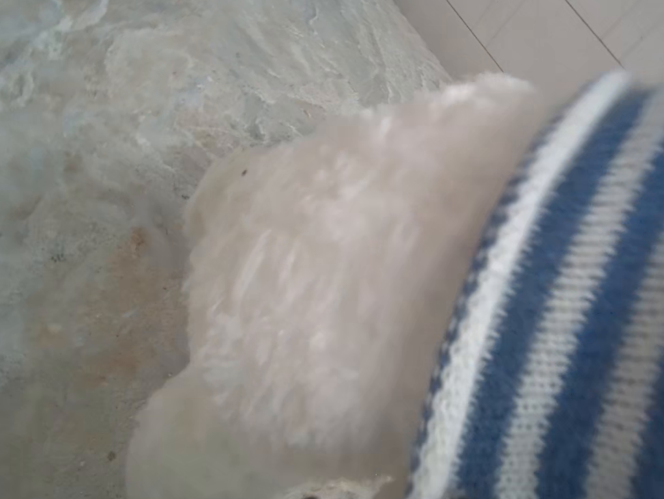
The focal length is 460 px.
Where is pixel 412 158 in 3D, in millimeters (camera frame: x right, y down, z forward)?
(18, -19, 102)

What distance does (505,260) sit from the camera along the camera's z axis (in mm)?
82

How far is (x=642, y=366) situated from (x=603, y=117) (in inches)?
1.76

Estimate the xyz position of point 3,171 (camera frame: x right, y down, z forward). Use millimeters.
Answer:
(-188, -42, 289)

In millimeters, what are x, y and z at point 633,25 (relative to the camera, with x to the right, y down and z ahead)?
(404, -278, 573)

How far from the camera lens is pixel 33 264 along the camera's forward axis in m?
0.269

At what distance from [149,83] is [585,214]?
0.376m

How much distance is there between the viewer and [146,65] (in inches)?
15.42

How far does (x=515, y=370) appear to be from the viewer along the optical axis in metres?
0.080

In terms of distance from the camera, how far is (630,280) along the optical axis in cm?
7.4

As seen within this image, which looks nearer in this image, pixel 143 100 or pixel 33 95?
pixel 33 95

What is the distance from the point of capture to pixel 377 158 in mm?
103

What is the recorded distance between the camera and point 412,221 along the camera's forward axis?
9.8 cm

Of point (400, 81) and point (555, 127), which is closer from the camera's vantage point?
point (555, 127)

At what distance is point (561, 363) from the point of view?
0.078 m

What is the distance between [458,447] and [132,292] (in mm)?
248

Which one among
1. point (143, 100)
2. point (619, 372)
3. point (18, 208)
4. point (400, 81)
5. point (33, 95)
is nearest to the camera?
point (619, 372)

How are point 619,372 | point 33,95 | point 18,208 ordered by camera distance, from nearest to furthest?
point 619,372, point 18,208, point 33,95

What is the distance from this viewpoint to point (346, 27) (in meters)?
0.604

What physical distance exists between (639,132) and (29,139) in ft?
1.104

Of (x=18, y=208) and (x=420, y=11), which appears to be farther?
(x=420, y=11)

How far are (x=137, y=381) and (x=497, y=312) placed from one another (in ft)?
0.758

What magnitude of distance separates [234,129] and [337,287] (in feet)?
1.081
